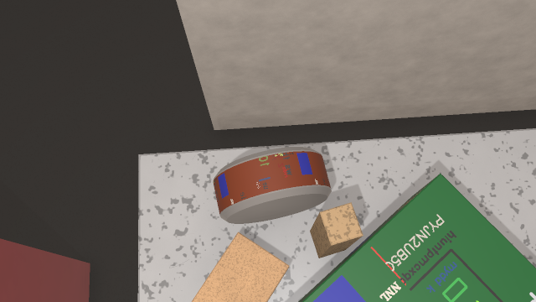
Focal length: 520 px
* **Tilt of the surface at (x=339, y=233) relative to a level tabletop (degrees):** 0
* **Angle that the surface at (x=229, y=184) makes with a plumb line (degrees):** 45
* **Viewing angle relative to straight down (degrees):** 17
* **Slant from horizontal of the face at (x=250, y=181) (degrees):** 21
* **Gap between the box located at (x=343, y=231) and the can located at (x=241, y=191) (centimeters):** 1.4
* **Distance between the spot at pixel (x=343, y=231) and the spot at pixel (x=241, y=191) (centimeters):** 7.3
